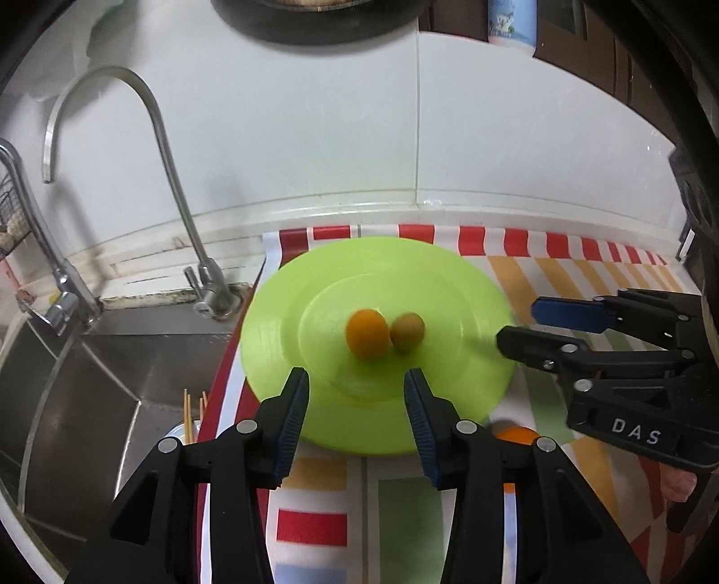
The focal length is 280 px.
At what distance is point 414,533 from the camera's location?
0.374 ft

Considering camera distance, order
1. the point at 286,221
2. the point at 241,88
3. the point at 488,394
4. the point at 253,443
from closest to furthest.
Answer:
the point at 253,443 < the point at 488,394 < the point at 241,88 < the point at 286,221

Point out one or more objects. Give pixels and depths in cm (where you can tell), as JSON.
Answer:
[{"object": "small round orange fruit", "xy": [366, 335], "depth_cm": 18.4}, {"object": "smaller tan-brown round fruit", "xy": [406, 330], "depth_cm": 19.1}, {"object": "round lime-green plastic plate", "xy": [449, 287], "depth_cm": 24.3}, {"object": "stainless steel sink", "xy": [90, 382]}]

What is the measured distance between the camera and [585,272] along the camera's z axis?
0.27 metres

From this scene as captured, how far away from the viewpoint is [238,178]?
10.52 inches

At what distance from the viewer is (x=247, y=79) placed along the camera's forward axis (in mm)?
188

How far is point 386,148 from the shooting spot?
0.25 m

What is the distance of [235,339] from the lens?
0.23 m

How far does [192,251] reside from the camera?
31.0 cm

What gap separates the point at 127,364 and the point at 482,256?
1.420ft

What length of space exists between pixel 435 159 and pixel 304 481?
1.032ft

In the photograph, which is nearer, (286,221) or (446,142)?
(446,142)

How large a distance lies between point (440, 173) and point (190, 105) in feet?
0.95

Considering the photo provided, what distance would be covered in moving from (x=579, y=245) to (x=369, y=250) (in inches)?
12.20

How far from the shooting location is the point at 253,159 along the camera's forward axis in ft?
0.83

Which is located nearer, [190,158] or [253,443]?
[253,443]

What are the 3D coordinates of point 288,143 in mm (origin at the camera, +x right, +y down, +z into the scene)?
(-71, -168, 246)

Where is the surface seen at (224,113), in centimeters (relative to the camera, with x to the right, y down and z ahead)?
(-13.8, -19.9, 21.1)
